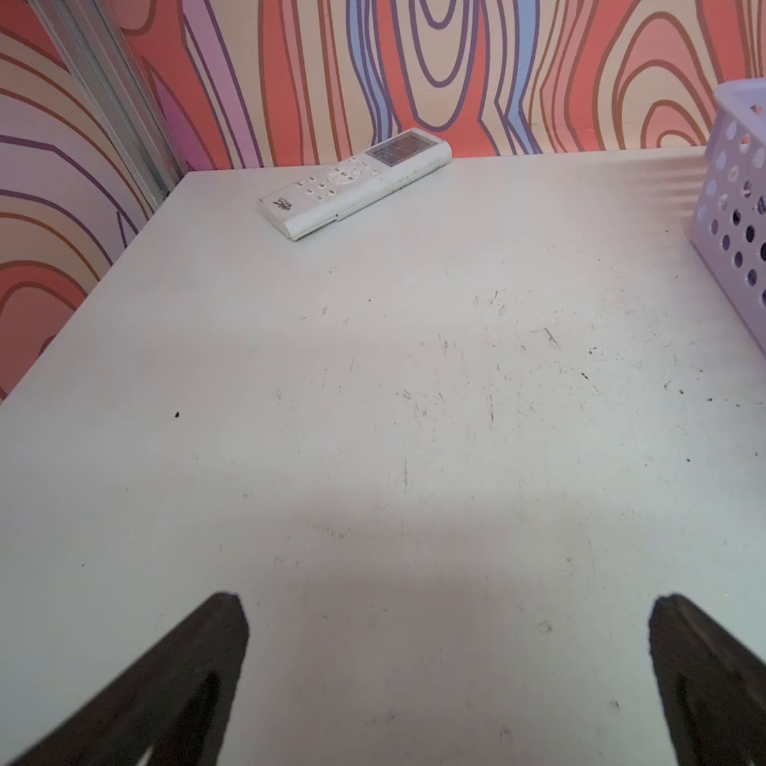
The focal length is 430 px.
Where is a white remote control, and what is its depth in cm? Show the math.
Position in the image: (355, 183)
Edges: (270, 222), (443, 141)
Size in the image = sqrt((443 - 270)^2 + (222 - 141)^2) = 191 px
Real size ≈ 15.6 cm
Distance from the camera = focal length * real size / size in the image = 430 * 15.6 / 191 = 35.1 cm
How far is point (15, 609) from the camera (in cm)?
17.3
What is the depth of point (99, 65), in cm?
35.1
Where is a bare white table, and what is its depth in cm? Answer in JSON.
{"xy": [361, 432], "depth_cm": 21.3}
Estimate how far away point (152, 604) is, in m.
0.170
